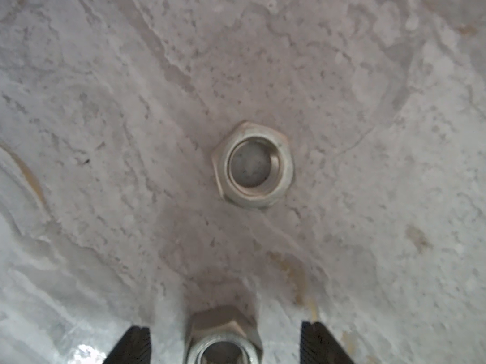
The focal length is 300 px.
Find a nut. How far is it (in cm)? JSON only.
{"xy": [222, 339], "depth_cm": 9.3}
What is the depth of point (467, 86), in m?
0.102
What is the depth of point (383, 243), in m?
0.105
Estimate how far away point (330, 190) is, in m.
0.103
